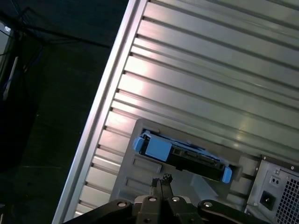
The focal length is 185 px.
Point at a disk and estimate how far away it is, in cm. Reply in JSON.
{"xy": [187, 157], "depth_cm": 21.7}
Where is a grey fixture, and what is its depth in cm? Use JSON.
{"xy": [128, 161], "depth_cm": 36.2}
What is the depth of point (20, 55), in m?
1.006
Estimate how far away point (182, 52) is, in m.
0.374
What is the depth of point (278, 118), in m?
0.368
